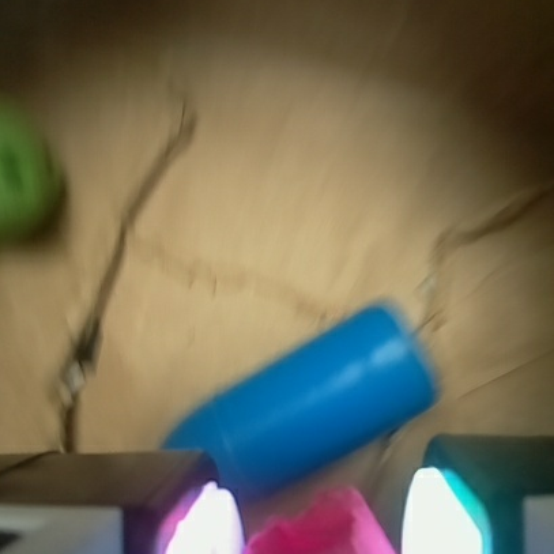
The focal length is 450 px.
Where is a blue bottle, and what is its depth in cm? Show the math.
Position in the image: (306, 396)
Edge pixels: (273, 363), (331, 462)
Size in pixels = √((331 - 273)² + (462 - 363)²) = 115 px
True size ≈ 3.2 cm
Depth = focal length · true size / size in pixels = 450 · 3.2 / 115 = 12.5 cm
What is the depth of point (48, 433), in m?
0.141
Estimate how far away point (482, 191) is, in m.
0.146
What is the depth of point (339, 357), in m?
0.116
